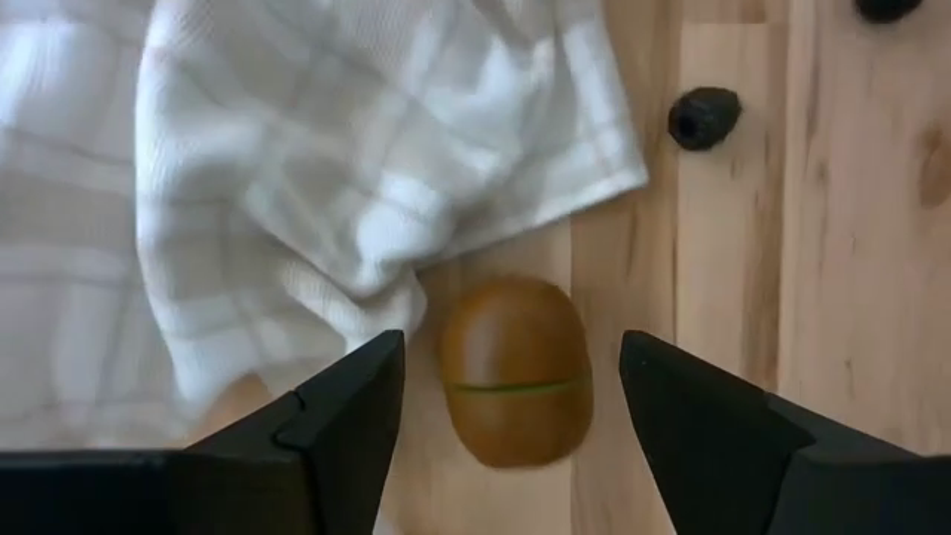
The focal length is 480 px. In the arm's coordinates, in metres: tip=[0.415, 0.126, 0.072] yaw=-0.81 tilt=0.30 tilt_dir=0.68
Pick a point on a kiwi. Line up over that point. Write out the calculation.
Kiwi: at (514, 370)
Spot straight below the gripper: (508, 326)
Gap right in the picture ≈ 0.002 m
Gap up in the picture ≈ -0.013 m
Picture right, in the arm's axes = (cos(yaw), sin(yaw)) = (cos(-0.81), sin(-0.81)) = (0.689, -0.724)
Picture up, in the arm's axes = (-sin(yaw), cos(yaw)) = (0.724, 0.689)
Move = gap right × picture right + gap up × picture up = 0.002 × (0.689, -0.724) + (-0.013) × (0.724, 0.689) = (-0.008, -0.010) m
New position = tip + move = (0.415, 0.126) + (-0.008, -0.010) = (0.407, 0.116) m
Length of the move = √((-0.008)² + (-0.010)²) = 0.013 m
Lined up before moving (within 0.02 m)? 0.013 < 0.02, so yes
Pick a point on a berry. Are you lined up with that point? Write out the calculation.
Berry: at (703, 118)
Spot straight below the gripper: (508, 326)
Gap right in the picture ≈ 0.073 m
Gap up in the picture ≈ 0.072 m
Picture right, in the arm's axes = (cos(yaw), sin(yaw)) = (cos(-0.81), sin(-0.81)) = (0.689, -0.724)
Picture up, in the arm's axes = (-sin(yaw), cos(yaw)) = (0.724, 0.689)
Move = gap right × picture right + gap up × picture up = 0.073 × (0.689, -0.724) + 0.072 × (0.724, 0.689) = (0.102, -0.003) m
New position = tip + move = (0.415, 0.126) + (0.102, -0.003) = (0.517, 0.123) m
Length of the move = √(0.102² + (-0.003)²) = 0.102 m
Lined up (within 0.02 m)? 0.102 ≥ 0.02, so no
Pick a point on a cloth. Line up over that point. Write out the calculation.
Cloth: at (297, 177)
Spot straight below the gripper: (508, 326)
Gap right in the picture ≈ -0.066 m
Gap up in the picture ≈ 0.046 m
Picture right, in the arm's axes = (cos(yaw), sin(yaw)) = (cos(-0.81), sin(-0.81)) = (0.689, -0.724)
Picture up, in the arm's axes = (-sin(yaw), cos(yaw)) = (0.724, 0.689)
Move = gap right × picture right + gap up × picture up = -0.066 × (0.689, -0.724) + 0.046 × (0.724, 0.689) = (-0.012, 0.079) m
New position = tip + move = (0.415, 0.126) + (-0.012, 0.079) = (0.403, 0.205) m
Length of the move = √((-0.012)² + 0.079²) = 0.080 m
Lined up before moving (within 0.02 m)? 0.080 ≥ 0.02, so no
